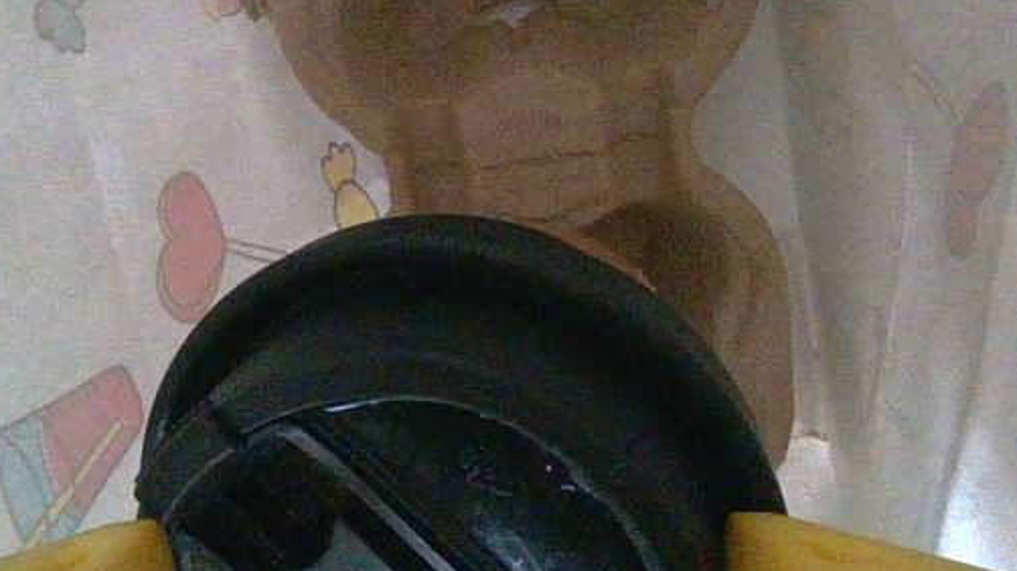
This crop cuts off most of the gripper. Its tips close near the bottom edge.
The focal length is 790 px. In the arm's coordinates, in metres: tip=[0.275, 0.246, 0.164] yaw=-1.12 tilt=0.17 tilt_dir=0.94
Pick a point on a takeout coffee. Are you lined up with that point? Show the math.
Takeout coffee: pixel (452, 458)
Spot straight below the gripper: (447, 555)
Offset right in the picture ≈ 0.001 m
Offset up in the picture ≈ 0.014 m
Picture right, in the arm's axes = (cos(yaw), sin(yaw)) = (cos(-1.12), sin(-1.12)) = (0.436, -0.900)
Picture up, in the arm's axes = (-sin(yaw), cos(yaw)) = (0.900, 0.436)
Move = offset right × picture right + offset up × picture up = 0.001 × (0.436, -0.900) + 0.014 × (0.900, 0.436) = (0.013, 0.005) m
New position = tip + move = (0.275, 0.246) + (0.013, 0.005) = (0.288, 0.251) m
Length of the move = √(0.013² + 0.005²) = 0.014 m
Lined up (within 0.02 m)? 0.014 < 0.02, so yes
